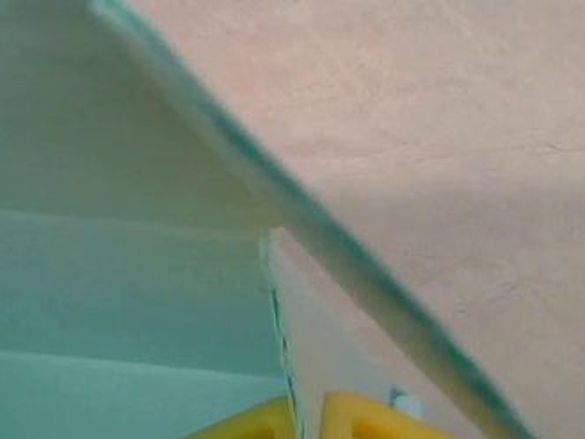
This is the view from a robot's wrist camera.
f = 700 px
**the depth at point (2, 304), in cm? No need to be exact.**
Roughly 15cm.

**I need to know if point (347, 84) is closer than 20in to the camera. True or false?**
True.

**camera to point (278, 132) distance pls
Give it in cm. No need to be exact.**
I'd say 29cm.

